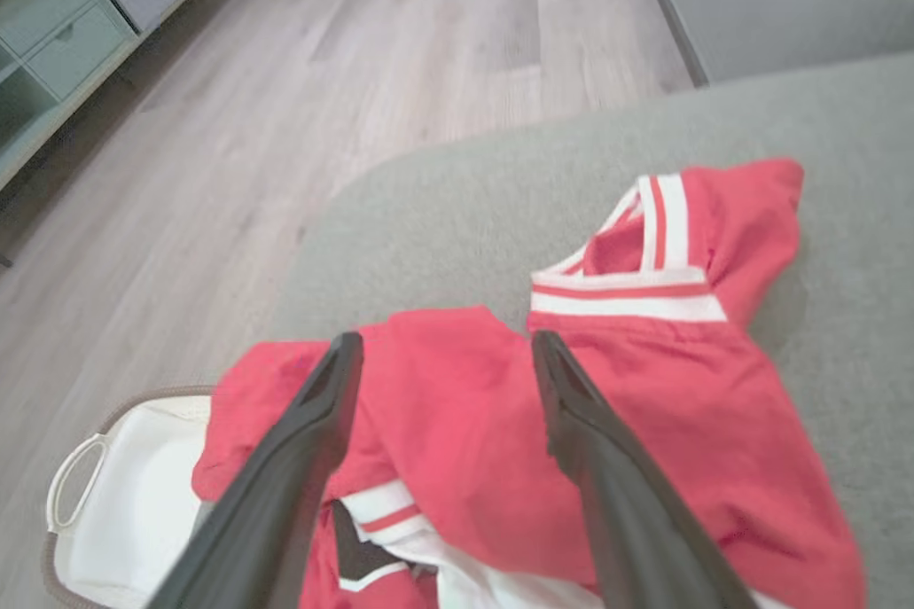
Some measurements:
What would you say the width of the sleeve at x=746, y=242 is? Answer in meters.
It measures about 0.034 meters.
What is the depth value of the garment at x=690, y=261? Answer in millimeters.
The garment at x=690, y=261 sits about 153 millimeters away.
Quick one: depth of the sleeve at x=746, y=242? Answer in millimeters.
It's 155 millimeters away.
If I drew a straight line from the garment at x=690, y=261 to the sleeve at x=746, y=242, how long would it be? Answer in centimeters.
The distance is about 2.3 centimeters.
